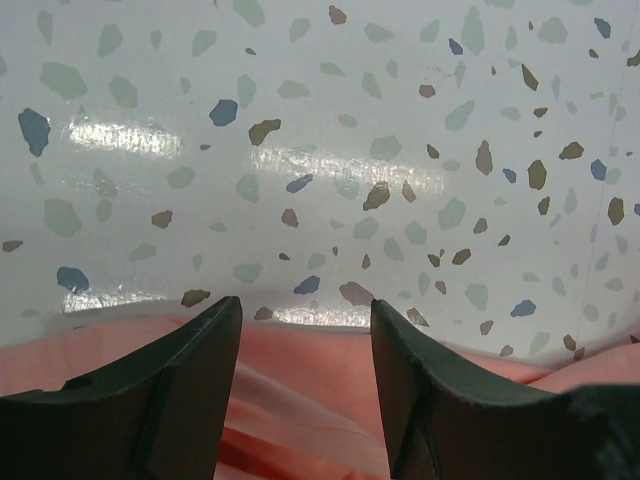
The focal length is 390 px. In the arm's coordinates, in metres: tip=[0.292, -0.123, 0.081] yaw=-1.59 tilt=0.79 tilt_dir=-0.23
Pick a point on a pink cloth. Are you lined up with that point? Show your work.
Pink cloth: pixel (303, 420)
Spot straight below the gripper: (283, 277)
Offset right in the picture ≈ 0.008 m
Offset up in the picture ≈ -0.074 m
Picture right, in the arm's axes = (cos(yaw), sin(yaw)) = (cos(-1.59), sin(-1.59)) = (-0.019, -1.000)
Picture up, in the arm's axes = (-sin(yaw), cos(yaw)) = (1.000, -0.019)
Move = offset right * picture right + offset up * picture up = 0.008 * (-0.019, -1.000) + (-0.074) * (1.000, -0.019) = (-0.074, -0.007) m
Target = tip + move = (0.292, -0.123) + (-0.074, -0.007) = (0.218, -0.130) m
Distance to move = sqrt((-0.074)^2 + (-0.007)^2) = 0.074 m
Lined up (within 0.02 m)? 0.074 >= 0.02, so no
